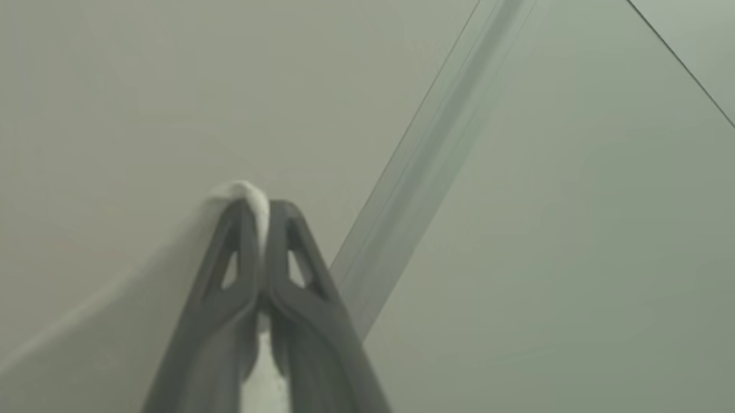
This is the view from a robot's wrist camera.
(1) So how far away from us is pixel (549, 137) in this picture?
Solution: Pixel (549, 137) sits about 56.0 cm away.
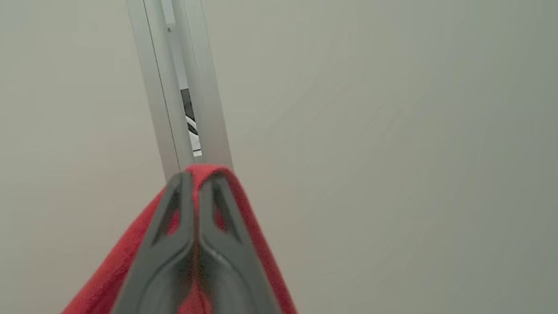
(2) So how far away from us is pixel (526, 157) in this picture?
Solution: Pixel (526, 157) sits about 45.1 cm away.
